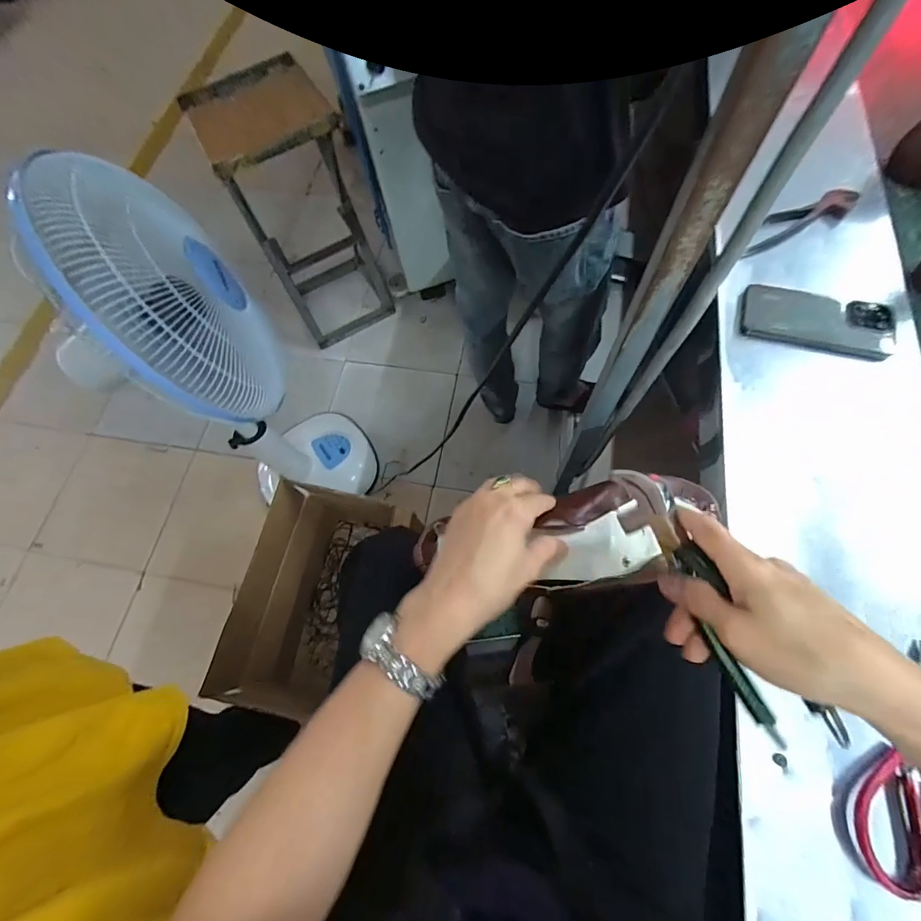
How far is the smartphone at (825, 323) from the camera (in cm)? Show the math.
Opposite edges: (738, 309), (895, 335)
Physical size parallel to the image plane: about 20.4 cm
Size in pixels = sqrt((895 - 738)^2 + (335 - 309)^2) = 159 px
Focal length: about 440 px
Depth = focal length * physical size / size in pixels = 440 * 20.4 / 159 = 56.5 cm
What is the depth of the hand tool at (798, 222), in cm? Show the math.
Opposite edges: (746, 249), (854, 206)
Physical size parallel to the image plane: about 16.5 cm
Size in pixels = sqrt((854 - 746)^2 + (249 - 206)^2) = 116 px
Depth = focal length * physical size / size in pixels = 440 * 16.5 / 116 = 62.6 cm
